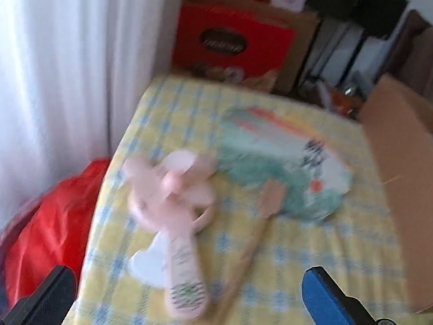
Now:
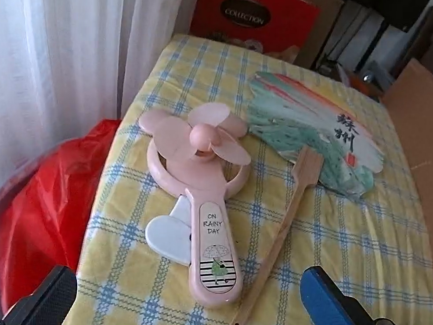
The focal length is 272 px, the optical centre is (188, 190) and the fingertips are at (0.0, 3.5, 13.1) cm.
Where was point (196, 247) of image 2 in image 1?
[169, 274]
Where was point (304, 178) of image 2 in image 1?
[267, 209]
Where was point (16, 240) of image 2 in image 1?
[24, 270]
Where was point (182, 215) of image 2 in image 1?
[158, 249]
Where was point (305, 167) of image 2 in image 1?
[268, 198]
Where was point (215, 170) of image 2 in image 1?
[184, 210]
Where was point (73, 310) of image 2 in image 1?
out of view
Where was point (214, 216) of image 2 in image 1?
[183, 249]
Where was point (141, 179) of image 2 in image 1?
[126, 220]
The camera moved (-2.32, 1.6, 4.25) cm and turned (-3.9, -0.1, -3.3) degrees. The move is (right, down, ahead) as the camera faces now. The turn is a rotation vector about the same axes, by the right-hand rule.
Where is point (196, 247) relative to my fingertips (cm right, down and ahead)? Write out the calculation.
Same point in image 1: (169, 274)
Lens distortion: small
With the camera's turn undone = (169, 274) rotated by (3.9, 0.1, 3.3) degrees = (166, 253)
Disparity in x = 166 - 196 = -30 px
Pixels from centre = 166 - 188 = -22 px
Depth = (focal length * move right - pixels from centre * move ahead) / disparity = (272 * (-2.32) - (-22) * 4.25) / (-30) = (-631.04 - (-93.5)) / (-30) = -537.54 / (-30) = 17.9 cm
Right of the camera = (x - centre x) * depth / focal length = (196 - 188) * 17.9 / 272 = 0.5 cm
Down from the camera = (y - centre y) * depth / focal length = (247 - 190) * 17.9 / 272 = 3.8 cm
From the fingertips = (right, down, depth) - fingertips = (0.5, 3.8, 17.9) - (0.0, 3.5, 13.1) = (0.5, 0.3, 4.8) cm
Between the fingers? no
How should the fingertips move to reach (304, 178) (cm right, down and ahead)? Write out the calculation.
Same point in image 1: (267, 209)
Lens distortion: too large to triangulate
Depth by eye ~ 22.7 cm
Right of the camera ~ 10.3 cm
Down from the camera ~ -1.0 cm
From the fingertips = (right, down, depth) - fingertips = (10.3, -1.0, 22.7) - (0.0, 3.5, 13.1) = (10.3, -4.5, 9.6) cm
Between the fingers? no
